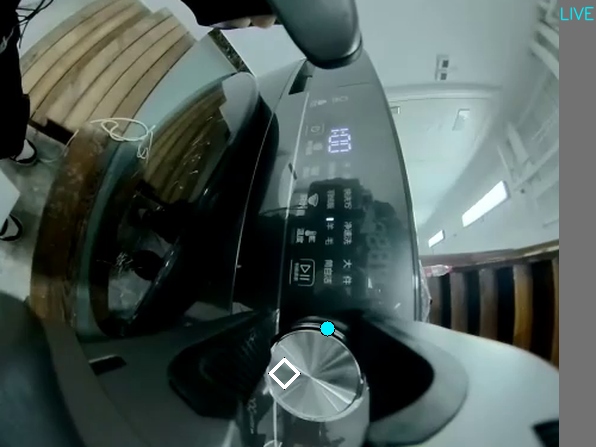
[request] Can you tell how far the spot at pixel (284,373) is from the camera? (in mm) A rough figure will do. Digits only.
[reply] 102
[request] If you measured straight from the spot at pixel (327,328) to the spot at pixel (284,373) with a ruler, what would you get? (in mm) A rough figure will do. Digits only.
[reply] 48
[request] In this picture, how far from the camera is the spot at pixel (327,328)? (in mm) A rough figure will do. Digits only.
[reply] 96
